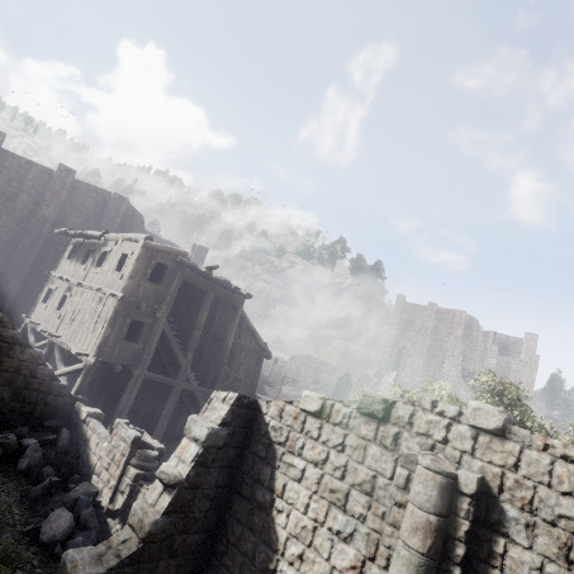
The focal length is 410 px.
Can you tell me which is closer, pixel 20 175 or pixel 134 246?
pixel 134 246

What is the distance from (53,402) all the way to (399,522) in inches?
539

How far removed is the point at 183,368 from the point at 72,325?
18.7 feet

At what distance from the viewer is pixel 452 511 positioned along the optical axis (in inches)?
282

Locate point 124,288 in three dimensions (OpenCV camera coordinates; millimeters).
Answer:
(-7243, 10, 17765)

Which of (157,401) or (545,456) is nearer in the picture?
(545,456)

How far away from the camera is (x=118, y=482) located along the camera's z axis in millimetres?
12554

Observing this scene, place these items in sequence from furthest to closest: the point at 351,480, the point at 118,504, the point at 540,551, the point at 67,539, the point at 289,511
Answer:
1. the point at 118,504
2. the point at 67,539
3. the point at 289,511
4. the point at 351,480
5. the point at 540,551

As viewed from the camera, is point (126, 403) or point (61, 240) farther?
point (61, 240)

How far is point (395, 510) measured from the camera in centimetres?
770

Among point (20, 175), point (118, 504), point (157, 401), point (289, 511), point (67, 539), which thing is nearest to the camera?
point (289, 511)

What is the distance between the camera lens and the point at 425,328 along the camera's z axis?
65.2 m

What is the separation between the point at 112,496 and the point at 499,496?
1060 cm

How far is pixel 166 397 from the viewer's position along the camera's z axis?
73.3ft

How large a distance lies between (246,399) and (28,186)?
26.9 m

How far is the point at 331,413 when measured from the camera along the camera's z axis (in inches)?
370

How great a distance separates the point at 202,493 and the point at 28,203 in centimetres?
2708

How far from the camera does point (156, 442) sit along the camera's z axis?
13.8 metres

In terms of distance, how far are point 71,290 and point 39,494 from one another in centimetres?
1155

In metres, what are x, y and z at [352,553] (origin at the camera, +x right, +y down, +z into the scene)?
(1.21, 4.97, 8.19)

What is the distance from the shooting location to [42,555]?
10.4 metres

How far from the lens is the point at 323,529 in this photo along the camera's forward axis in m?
8.66

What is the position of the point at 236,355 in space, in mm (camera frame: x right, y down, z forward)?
(-3238, 4174, 25650)
